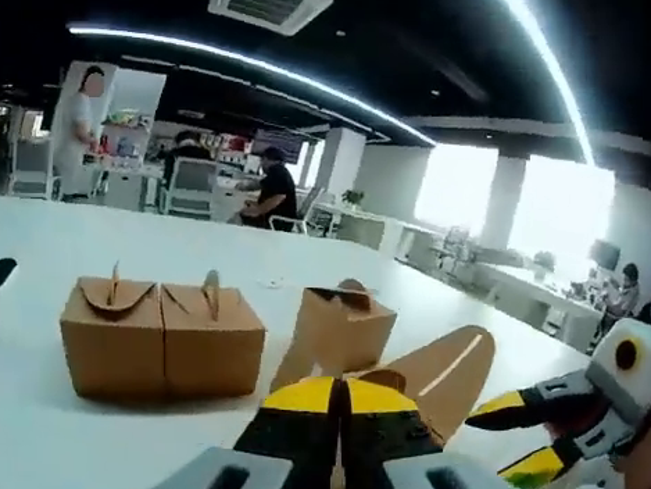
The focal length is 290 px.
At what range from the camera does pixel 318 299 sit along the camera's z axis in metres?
0.376

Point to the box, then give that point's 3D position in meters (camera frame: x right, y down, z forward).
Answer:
[349, 329], at (0.027, 0.100, 0.333)

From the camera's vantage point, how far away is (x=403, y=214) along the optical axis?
16.708ft

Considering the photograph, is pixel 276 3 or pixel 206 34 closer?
pixel 276 3

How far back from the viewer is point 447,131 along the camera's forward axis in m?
4.413

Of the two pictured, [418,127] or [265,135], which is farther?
[418,127]

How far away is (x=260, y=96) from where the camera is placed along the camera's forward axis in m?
4.752

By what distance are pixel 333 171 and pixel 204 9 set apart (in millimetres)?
3664

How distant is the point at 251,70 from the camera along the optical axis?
3.704 m

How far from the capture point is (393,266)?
1.113 m

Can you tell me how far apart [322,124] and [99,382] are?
581.8cm

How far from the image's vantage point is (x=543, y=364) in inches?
18.53

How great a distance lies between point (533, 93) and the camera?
234.7cm

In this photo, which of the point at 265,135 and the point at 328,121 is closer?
the point at 265,135

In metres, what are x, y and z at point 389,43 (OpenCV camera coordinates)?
(0.642, -2.045, 2.431)

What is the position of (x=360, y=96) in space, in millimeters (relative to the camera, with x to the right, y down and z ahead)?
(517, -2230, 4011)

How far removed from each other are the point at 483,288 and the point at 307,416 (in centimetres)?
432.7

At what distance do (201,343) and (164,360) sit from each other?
0.039 metres
